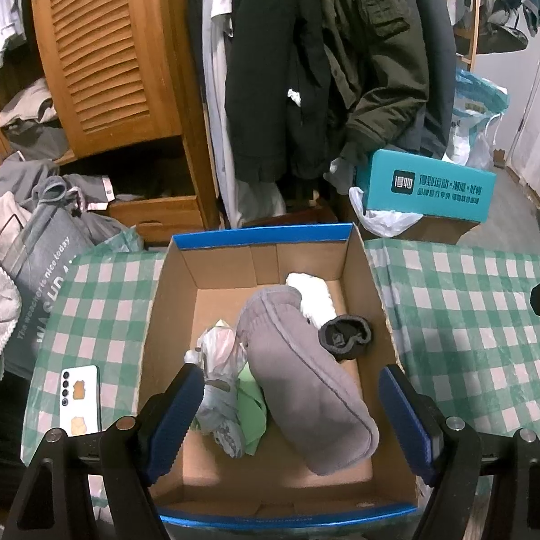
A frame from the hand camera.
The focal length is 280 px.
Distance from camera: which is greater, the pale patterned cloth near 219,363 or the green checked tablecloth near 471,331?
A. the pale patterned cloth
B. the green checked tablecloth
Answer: B
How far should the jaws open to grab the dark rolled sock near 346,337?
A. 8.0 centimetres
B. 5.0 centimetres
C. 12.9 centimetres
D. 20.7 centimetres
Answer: B
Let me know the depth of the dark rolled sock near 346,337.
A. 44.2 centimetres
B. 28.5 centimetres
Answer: B
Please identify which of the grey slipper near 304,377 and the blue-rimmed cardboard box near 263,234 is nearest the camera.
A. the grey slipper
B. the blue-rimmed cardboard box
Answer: A
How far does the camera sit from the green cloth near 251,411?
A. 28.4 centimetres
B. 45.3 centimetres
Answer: A
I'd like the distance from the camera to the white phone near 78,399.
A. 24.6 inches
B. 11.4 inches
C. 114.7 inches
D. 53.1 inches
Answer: B
